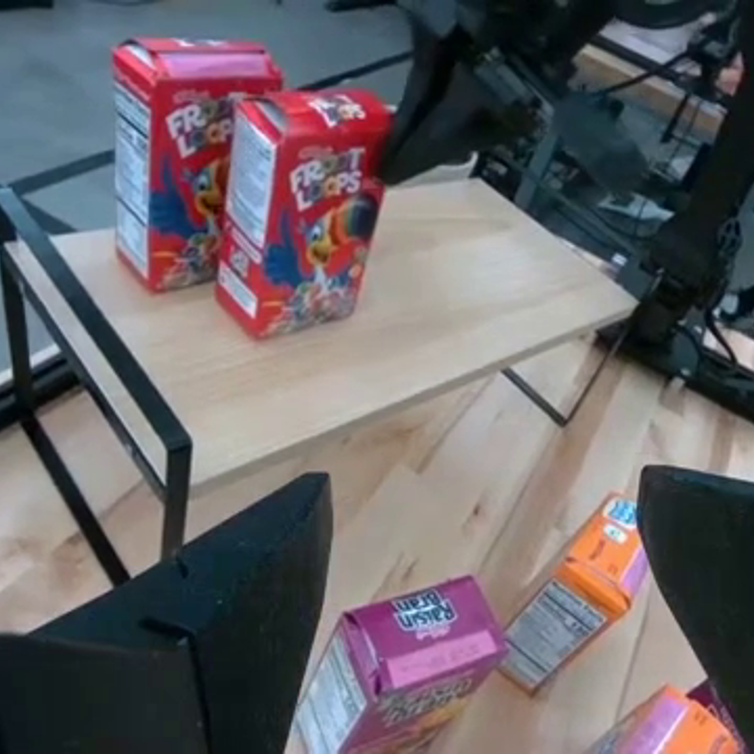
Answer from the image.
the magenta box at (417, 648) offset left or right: 0.012 metres to the left
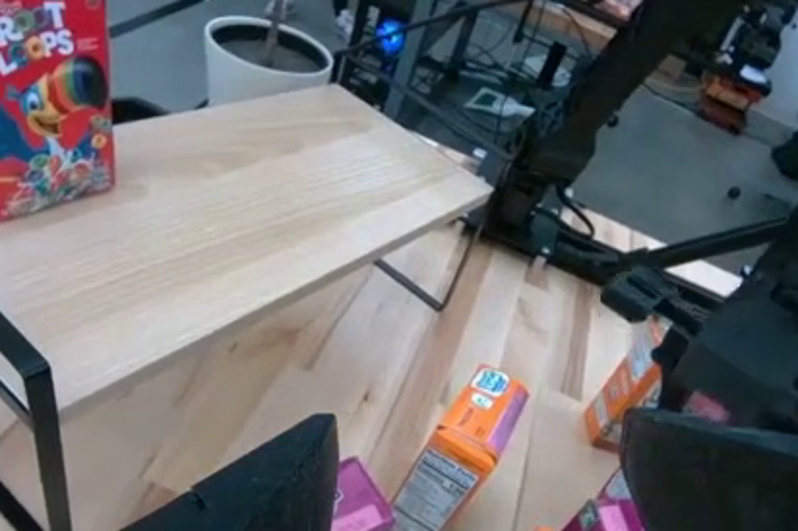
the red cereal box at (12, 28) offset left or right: 0.198 metres to the left
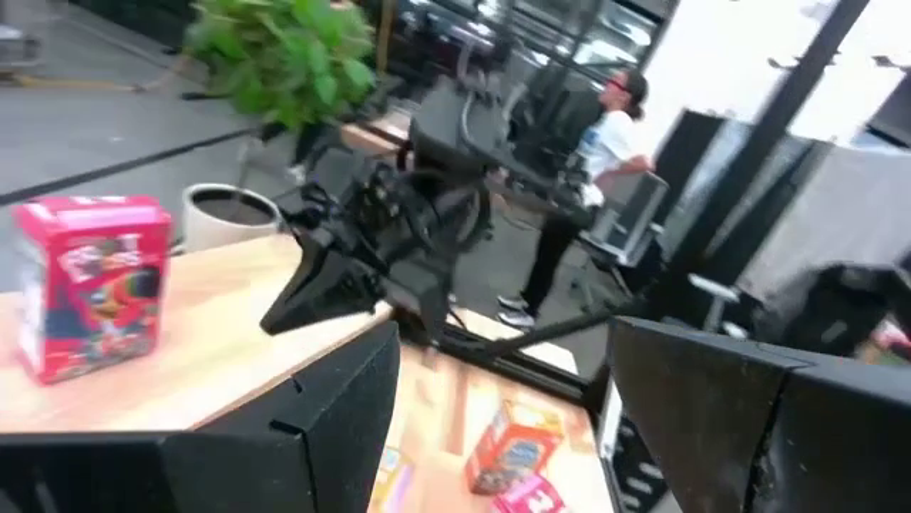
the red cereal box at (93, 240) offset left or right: 0.238 metres to the left
